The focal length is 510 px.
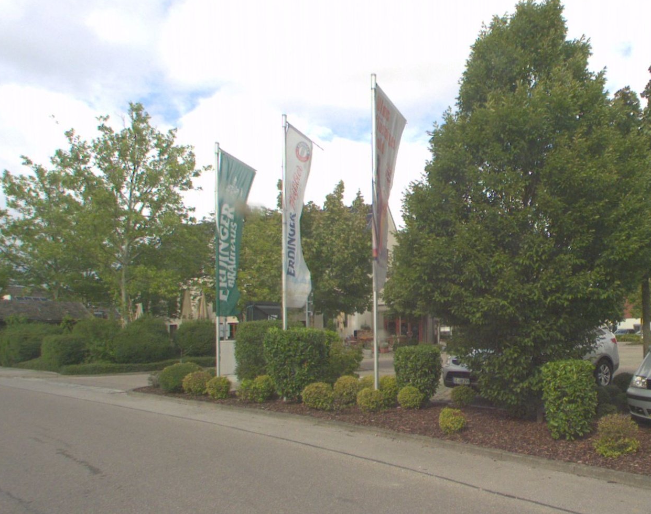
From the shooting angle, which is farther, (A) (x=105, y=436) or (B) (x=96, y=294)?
(B) (x=96, y=294)

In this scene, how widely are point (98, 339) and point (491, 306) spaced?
21.9 meters

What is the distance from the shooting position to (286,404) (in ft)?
35.0

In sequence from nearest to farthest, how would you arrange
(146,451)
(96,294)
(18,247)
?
(146,451) → (18,247) → (96,294)

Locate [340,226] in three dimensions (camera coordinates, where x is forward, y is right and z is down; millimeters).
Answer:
(18553, 722, -1036)

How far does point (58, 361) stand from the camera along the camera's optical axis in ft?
79.4

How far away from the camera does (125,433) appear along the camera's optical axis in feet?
30.7

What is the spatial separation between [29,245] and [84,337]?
20374 millimetres

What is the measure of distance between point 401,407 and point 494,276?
4.89 meters

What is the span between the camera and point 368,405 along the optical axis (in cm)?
881

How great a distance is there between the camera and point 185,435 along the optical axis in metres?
8.75

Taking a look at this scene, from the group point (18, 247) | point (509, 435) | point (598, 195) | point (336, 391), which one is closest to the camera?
point (598, 195)

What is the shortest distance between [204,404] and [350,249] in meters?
7.88

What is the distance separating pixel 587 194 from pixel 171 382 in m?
11.6

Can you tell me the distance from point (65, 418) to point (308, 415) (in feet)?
17.2

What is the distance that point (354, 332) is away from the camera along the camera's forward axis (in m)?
44.4

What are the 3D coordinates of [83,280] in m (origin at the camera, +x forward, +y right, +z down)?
(52.32, -20.06, 2.45)

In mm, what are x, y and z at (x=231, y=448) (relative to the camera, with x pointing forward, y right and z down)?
(7445, -1237, 2655)

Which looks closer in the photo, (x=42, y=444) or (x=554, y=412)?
(x=554, y=412)

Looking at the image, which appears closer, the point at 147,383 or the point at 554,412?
the point at 554,412

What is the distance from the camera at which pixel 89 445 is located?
8.41 m

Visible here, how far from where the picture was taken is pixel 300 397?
1060 centimetres

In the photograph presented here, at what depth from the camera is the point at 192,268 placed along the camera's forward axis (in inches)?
1347
